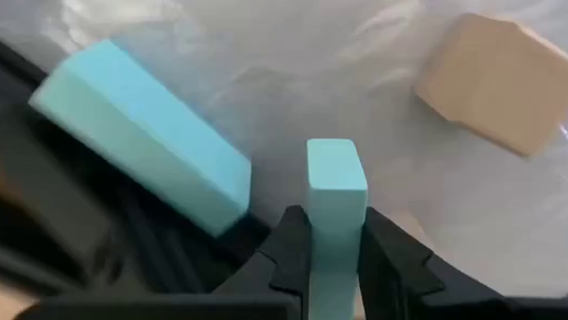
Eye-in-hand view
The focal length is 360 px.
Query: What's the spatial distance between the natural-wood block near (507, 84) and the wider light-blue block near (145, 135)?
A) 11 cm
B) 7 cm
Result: A
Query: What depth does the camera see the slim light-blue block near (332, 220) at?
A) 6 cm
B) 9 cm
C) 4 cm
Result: B
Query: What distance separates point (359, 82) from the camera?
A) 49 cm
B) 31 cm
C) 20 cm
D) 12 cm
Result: D
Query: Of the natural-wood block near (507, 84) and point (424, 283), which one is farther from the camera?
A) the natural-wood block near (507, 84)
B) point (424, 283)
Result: A
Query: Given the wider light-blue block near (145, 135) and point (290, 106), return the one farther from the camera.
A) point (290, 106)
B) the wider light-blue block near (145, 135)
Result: A
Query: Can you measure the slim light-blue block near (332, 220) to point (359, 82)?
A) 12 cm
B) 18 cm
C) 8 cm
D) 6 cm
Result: D
